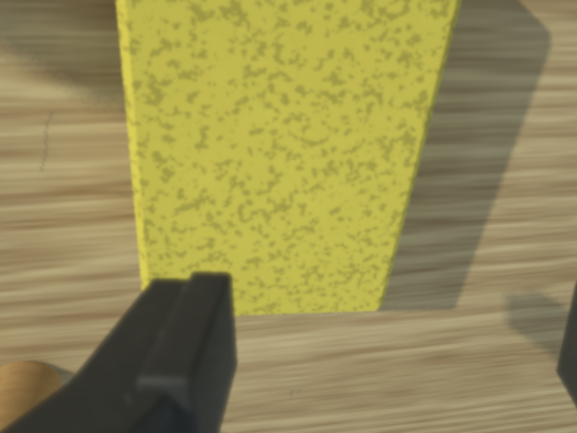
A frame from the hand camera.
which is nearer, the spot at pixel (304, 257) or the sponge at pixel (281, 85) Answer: The sponge at pixel (281, 85).
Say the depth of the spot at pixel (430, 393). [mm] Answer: 234 mm.
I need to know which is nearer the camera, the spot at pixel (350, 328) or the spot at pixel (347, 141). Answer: The spot at pixel (347, 141).
